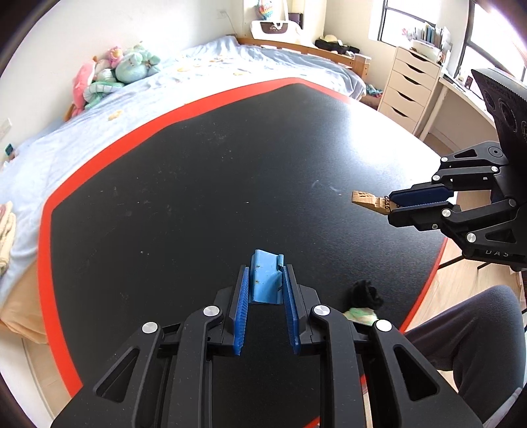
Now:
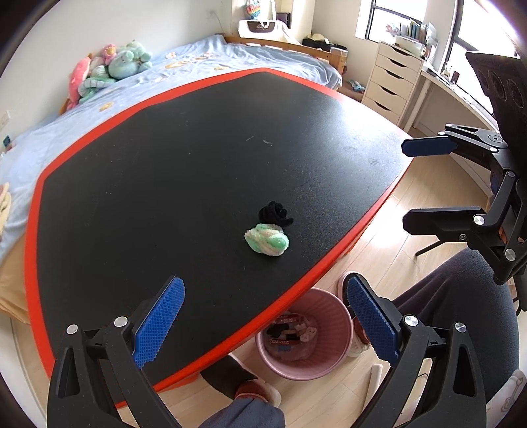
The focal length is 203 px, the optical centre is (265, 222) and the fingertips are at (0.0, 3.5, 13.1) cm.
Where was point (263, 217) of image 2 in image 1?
[356, 299]
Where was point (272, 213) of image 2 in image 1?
[367, 298]
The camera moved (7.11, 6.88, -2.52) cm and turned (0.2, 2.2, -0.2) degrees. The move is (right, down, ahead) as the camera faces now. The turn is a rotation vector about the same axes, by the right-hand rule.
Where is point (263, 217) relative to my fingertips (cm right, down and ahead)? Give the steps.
In image 1: (356, 299)
Lens distortion: too large to triangulate
Depth by eye: about 17.7 cm
Right of the camera = (x - centre x) * depth / focal length = (263 - 265) * 17.7 / 203 = -0.2 cm
Down from the camera = (y - centre y) * depth / focal length = (217 - 222) * 17.7 / 203 = -0.4 cm
Offset = (right, down, depth) - fingertips = (-0.2, -0.4, 17.7) - (0.0, 3.5, 13.1) = (-0.2, -3.9, 4.6) cm
Would the fingertips close on that exact spot? no
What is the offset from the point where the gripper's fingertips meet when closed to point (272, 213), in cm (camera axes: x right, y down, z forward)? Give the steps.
In image 1: (367, 298)
Lens distortion: too large to triangulate
Depth by eye: about 17.4 cm
Right of the camera = (x - centre x) * depth / focal length = (272 - 265) * 17.4 / 203 = 0.6 cm
Down from the camera = (y - centre y) * depth / focal length = (213 - 222) * 17.4 / 203 = -0.8 cm
Offset = (right, down, depth) - fingertips = (0.6, -0.8, 17.4) - (0.0, 3.5, 13.1) = (0.6, -4.3, 4.3) cm
Would the fingertips close on that exact spot? no
